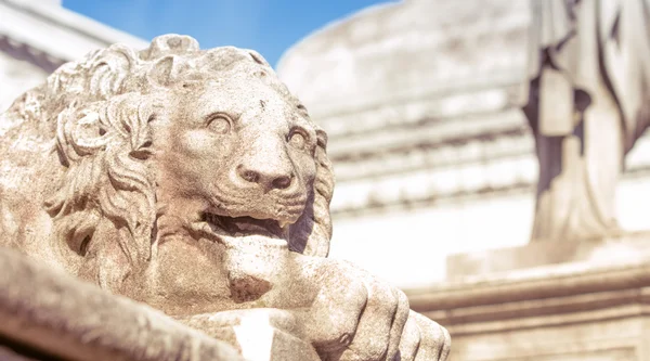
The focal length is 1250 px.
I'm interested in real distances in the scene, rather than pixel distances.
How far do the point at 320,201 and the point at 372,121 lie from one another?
12058 mm

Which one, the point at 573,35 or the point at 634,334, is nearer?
the point at 634,334

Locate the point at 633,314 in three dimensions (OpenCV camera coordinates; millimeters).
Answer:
(1279, 557, 5188)

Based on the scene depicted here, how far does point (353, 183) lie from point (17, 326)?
12884 mm

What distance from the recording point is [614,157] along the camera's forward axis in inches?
269

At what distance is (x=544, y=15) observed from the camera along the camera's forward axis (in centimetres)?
709

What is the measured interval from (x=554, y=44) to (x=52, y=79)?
4.34 metres

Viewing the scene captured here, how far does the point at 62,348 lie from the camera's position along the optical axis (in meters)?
1.73

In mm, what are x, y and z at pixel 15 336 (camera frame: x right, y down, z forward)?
(-415, 209, 1678)

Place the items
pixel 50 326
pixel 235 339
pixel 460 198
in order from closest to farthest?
pixel 50 326 → pixel 235 339 → pixel 460 198

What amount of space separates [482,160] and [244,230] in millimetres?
11350

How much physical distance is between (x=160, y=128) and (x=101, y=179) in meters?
0.17

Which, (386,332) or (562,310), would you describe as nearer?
(386,332)

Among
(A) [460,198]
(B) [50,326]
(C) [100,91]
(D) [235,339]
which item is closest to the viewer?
(B) [50,326]

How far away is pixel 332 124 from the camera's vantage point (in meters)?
15.3

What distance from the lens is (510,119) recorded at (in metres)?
13.8

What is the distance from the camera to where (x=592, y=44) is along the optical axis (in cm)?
680

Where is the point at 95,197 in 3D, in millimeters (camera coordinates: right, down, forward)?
(-488, 37, 2666)

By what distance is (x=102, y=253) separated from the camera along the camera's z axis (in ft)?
8.63

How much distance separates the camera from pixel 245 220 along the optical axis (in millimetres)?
2637

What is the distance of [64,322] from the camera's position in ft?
5.50

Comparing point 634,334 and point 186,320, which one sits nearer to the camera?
point 186,320

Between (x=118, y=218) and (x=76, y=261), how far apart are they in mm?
161
